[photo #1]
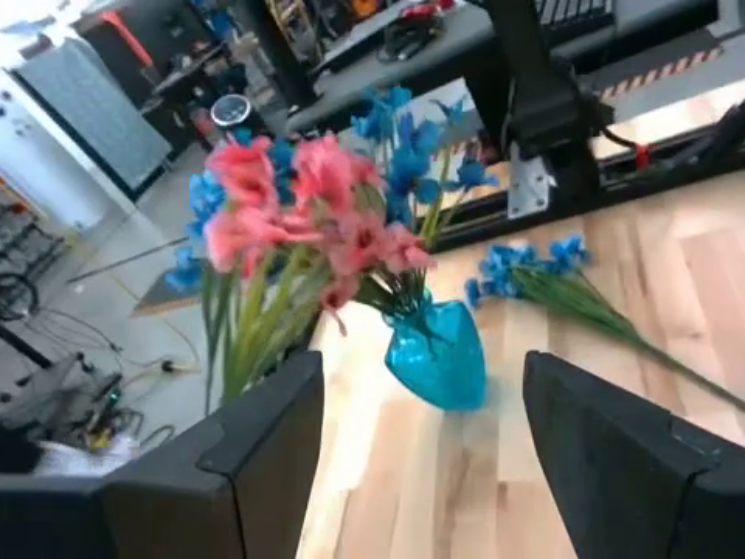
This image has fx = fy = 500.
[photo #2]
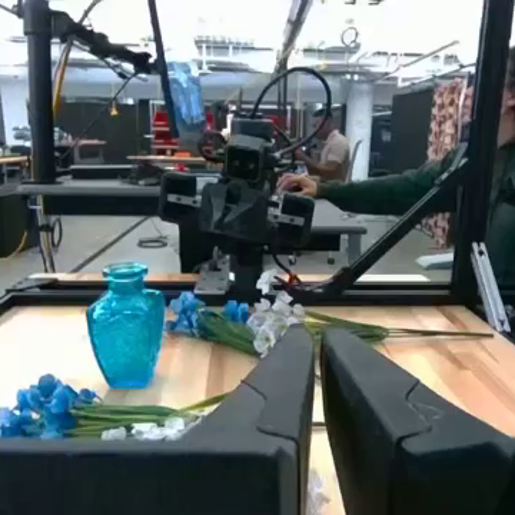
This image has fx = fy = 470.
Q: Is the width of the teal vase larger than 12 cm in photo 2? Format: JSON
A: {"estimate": false}
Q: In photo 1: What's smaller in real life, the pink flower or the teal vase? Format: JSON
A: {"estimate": "pink flower"}
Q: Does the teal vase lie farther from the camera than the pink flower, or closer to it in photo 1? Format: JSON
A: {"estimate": "farther"}
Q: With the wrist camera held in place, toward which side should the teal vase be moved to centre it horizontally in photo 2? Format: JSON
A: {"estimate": "right"}
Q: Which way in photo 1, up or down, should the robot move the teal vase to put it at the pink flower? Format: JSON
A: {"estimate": "up"}
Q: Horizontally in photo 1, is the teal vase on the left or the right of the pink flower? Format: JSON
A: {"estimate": "right"}
